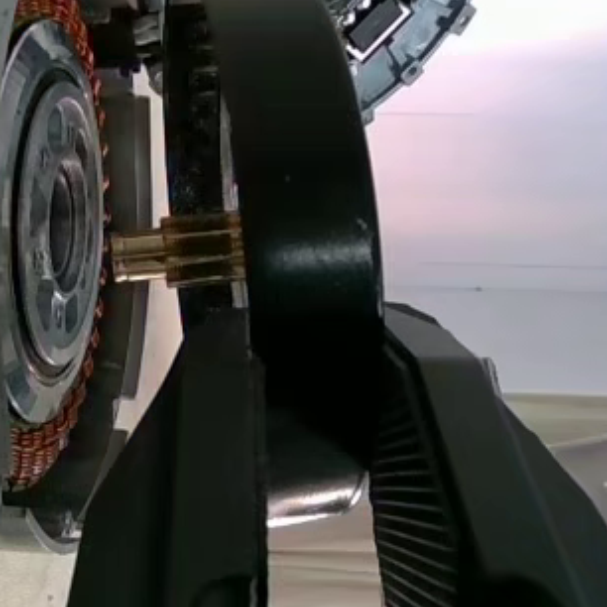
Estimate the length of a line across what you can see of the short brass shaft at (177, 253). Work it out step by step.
Real size ~ 1.1 cm
Edges: (175, 216), (180, 285)
Apparent size = sqrt((180 - 175)**2 + (285 - 216)**2) = 69 px
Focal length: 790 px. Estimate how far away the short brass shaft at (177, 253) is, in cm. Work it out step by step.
Depth = focal length * real size / apparent size = 790 * 1.1 / 69 = 12.6 cm
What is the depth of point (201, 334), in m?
0.084
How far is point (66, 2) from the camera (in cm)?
11.2
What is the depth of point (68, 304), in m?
0.109
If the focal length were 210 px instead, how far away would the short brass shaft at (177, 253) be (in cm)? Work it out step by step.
Depth = focal length * real size / apparent size = 210 * 1.1 / 69 = 3.3 cm
